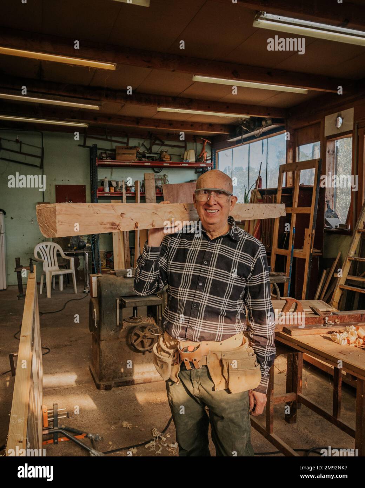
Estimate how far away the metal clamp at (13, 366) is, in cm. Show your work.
Edge pixels: (13, 353), (13, 376)
Real size ≈ 17.9 cm
Apparent size = 376 − 353 = 23 px
Focal length ≈ 370 px
Distance = focal length × real size / apparent size = 370 × 17.9 / 23 = 288.0 cm
